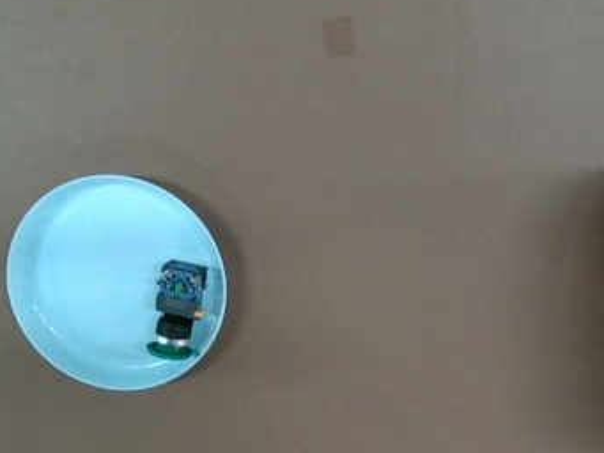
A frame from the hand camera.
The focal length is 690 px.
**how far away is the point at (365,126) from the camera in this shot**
55.4 centimetres.

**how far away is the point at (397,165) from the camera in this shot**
55.5 centimetres.

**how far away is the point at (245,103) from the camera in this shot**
56.1 centimetres.

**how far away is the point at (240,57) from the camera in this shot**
55.6 centimetres.

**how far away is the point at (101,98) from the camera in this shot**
57.3 centimetres.

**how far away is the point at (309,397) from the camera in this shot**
59.4 centimetres.

